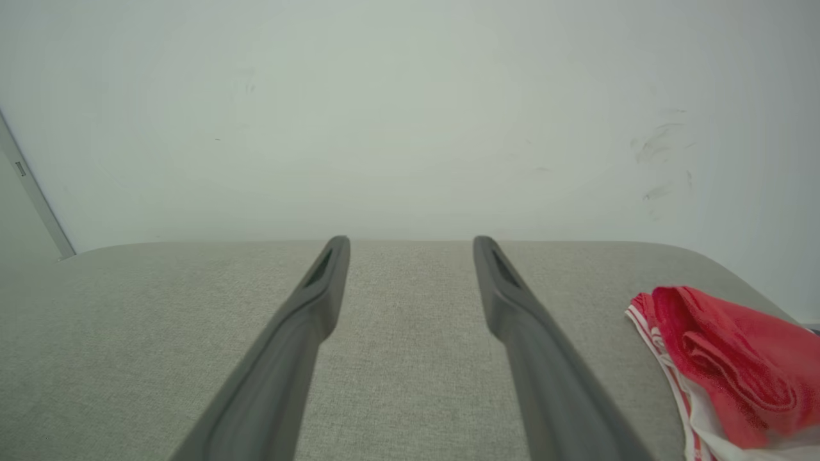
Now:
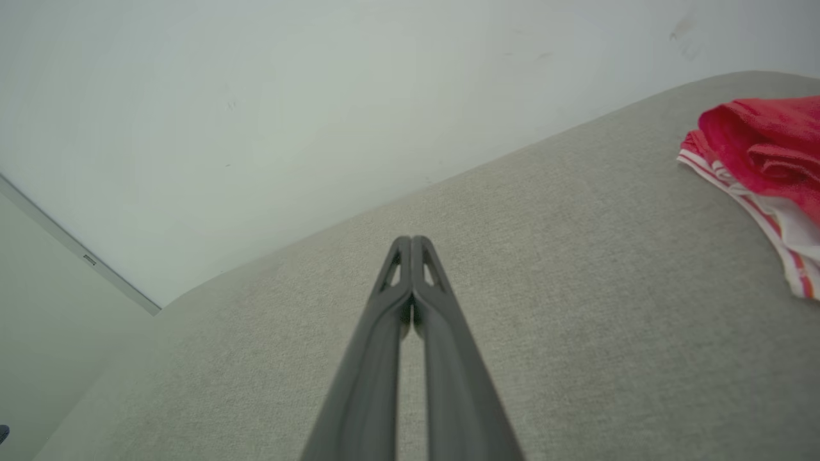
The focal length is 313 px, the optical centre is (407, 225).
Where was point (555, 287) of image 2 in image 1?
[497, 393]
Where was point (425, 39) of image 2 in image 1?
[450, 114]
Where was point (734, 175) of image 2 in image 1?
[667, 347]
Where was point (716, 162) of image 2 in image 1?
[655, 329]
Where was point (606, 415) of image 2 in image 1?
out of view
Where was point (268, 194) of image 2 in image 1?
[245, 182]
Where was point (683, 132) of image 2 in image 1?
[635, 289]
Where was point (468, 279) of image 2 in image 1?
[421, 355]
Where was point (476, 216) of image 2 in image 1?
[444, 292]
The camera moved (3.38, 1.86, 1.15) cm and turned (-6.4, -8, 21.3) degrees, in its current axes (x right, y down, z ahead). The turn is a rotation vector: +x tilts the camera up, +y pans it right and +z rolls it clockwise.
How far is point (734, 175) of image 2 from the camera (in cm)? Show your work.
Same point in image 1: (667, 347)
Lens distortion: too large to triangulate
Estimated depth: about 19.4 cm
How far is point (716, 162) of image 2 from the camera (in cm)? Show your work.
Same point in image 1: (655, 329)
Lens distortion: too large to triangulate
Estimated depth: about 22.5 cm
